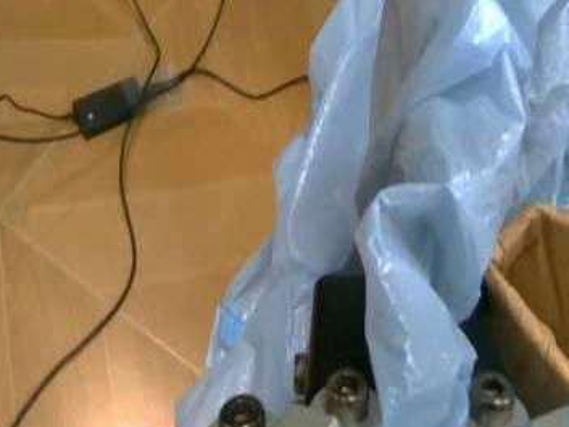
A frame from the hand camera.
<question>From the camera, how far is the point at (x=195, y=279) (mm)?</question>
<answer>approx. 971 mm</answer>
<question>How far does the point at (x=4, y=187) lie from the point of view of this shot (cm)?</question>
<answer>approx. 94.9 cm</answer>
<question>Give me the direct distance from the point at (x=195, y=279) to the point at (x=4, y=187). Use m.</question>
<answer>approx. 0.337 m</answer>
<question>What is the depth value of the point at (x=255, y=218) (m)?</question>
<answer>approx. 1.047 m</answer>
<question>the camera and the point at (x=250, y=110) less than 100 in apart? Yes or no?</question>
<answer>yes</answer>
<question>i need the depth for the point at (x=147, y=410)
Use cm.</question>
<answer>approx. 86.5 cm</answer>
